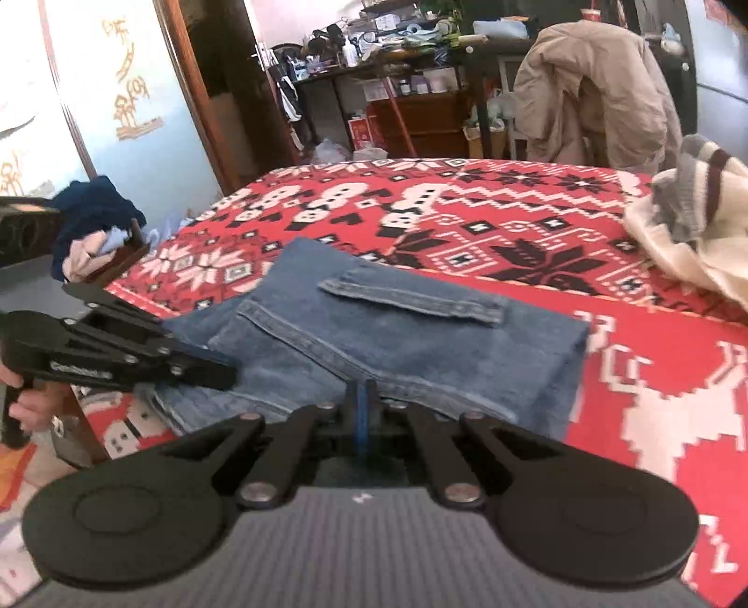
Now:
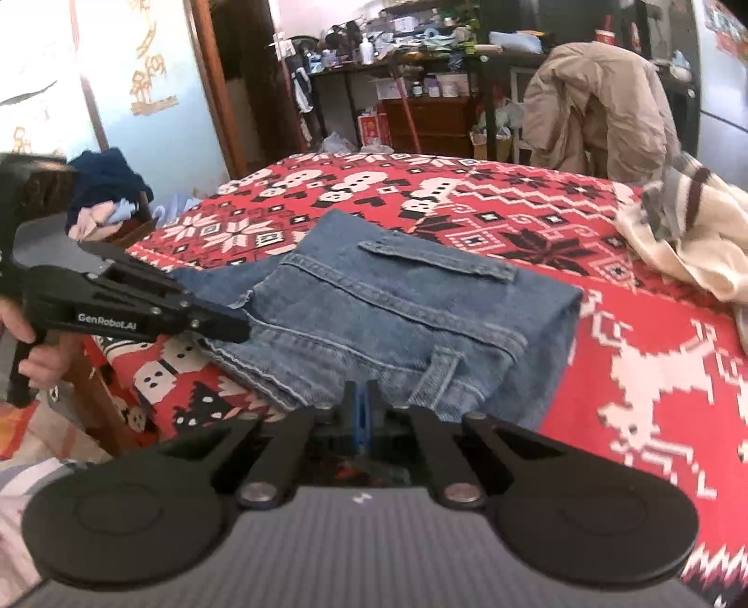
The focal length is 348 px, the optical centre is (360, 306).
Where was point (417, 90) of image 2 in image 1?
[405, 88]
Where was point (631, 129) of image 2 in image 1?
[629, 110]
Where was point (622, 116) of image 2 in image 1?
[618, 96]
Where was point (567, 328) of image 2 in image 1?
[571, 377]
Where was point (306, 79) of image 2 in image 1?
[292, 87]
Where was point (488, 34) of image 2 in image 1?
[472, 24]
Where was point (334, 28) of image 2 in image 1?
[316, 33]
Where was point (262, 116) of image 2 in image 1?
[253, 128]
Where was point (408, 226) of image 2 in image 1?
[386, 247]
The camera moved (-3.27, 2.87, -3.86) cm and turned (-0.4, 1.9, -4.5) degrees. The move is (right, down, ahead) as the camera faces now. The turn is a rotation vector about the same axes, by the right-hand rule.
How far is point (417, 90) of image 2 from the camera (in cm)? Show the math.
Same point in image 1: (405, 88)
Lens distortion: too large to triangulate
Depth by eye: about 157.5 cm
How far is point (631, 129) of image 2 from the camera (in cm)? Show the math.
Same point in image 1: (629, 110)
Lens distortion: too large to triangulate
Depth by eye: about 61.0 cm
